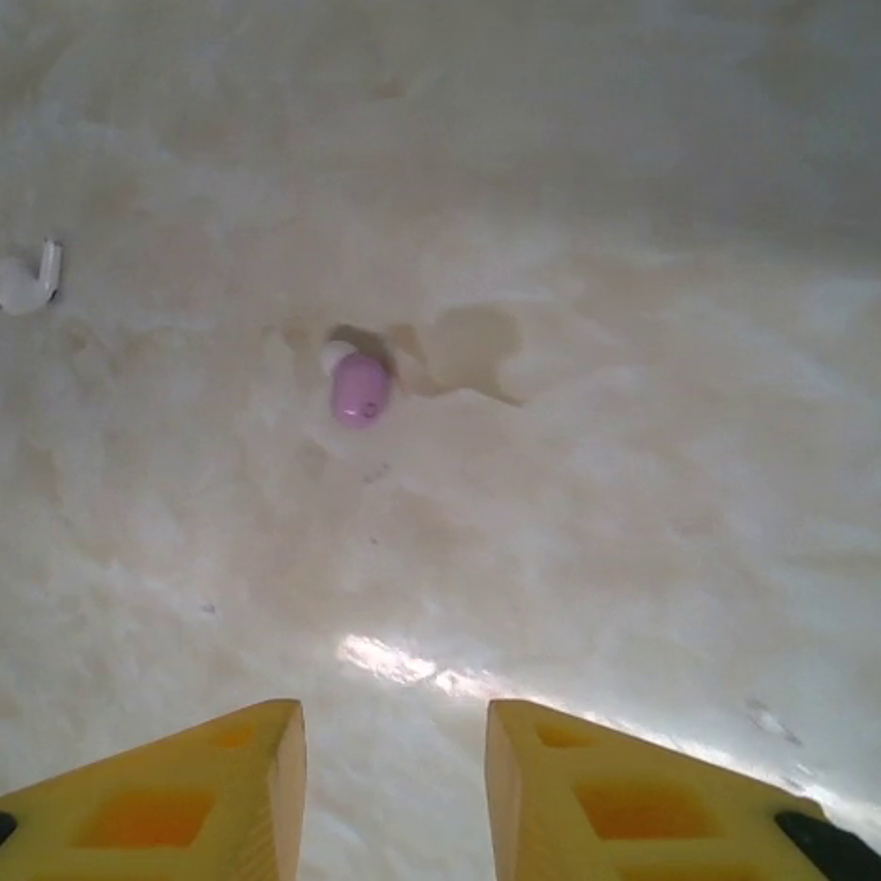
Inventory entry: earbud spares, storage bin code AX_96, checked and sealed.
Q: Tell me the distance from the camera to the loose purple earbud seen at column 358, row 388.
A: around 21.5 cm
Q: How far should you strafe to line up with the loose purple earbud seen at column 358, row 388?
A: left 1.0 cm
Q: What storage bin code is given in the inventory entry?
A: The storage bin code is AX_96.
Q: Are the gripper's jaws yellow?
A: Yes, they are yellow.
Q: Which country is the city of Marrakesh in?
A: Marrakesh is in Morocco.
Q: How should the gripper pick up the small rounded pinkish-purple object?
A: Close the jaws gently around its sides so that it isn't squeezed too hard or made to slip away.
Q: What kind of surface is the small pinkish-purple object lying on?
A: A shiny, marble-patterned surface
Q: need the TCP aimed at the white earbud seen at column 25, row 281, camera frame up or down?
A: up
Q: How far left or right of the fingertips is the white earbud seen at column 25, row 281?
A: left 13.5 cm
